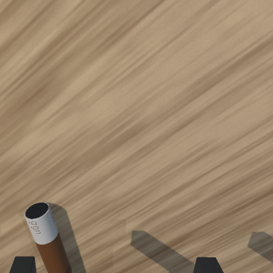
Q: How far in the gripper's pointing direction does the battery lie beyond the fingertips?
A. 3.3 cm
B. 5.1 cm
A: B.
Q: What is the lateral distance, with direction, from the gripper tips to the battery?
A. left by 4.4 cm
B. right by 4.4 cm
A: A.
